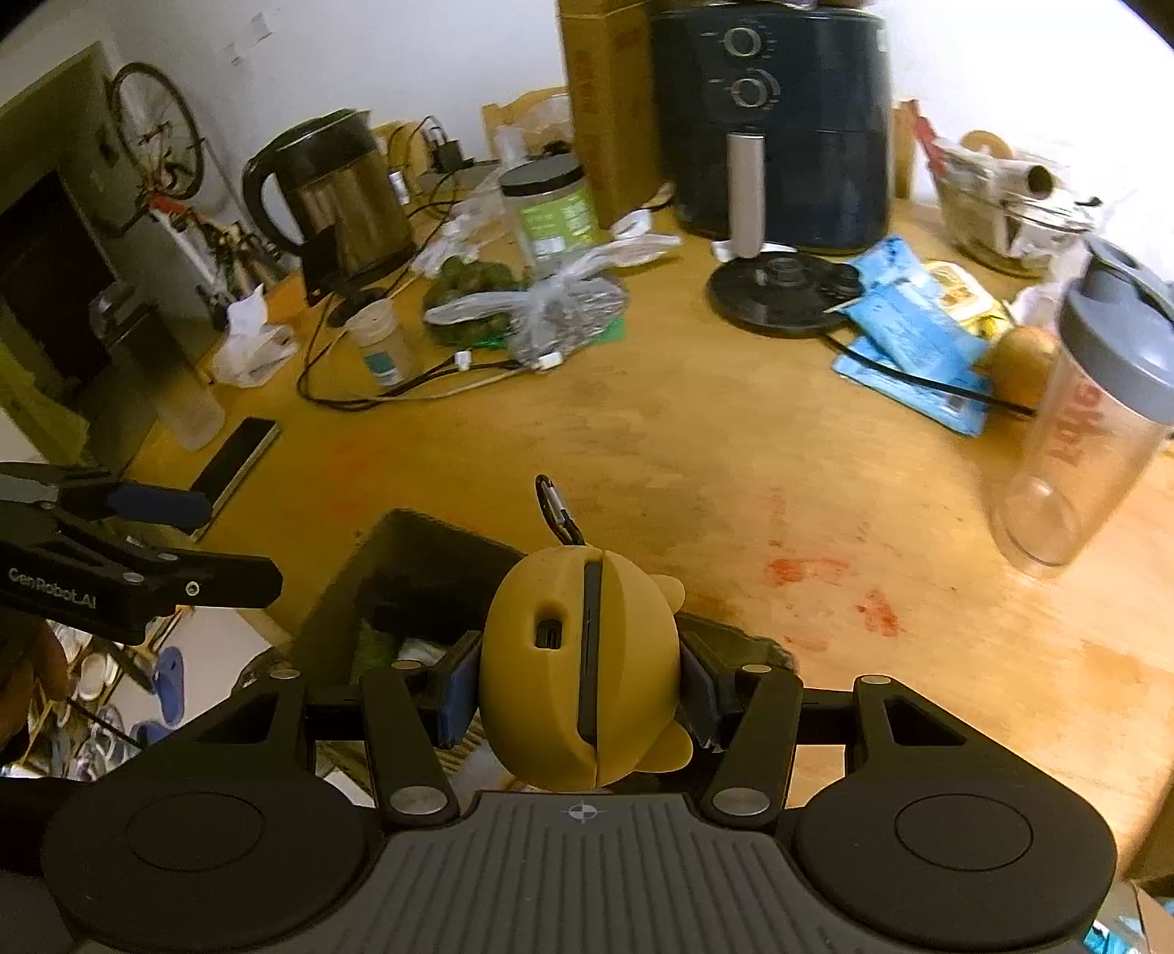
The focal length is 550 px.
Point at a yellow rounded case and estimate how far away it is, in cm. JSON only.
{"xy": [543, 661], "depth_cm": 10.4}
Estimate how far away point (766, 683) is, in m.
0.088
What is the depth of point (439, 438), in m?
0.439
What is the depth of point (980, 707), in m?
0.219
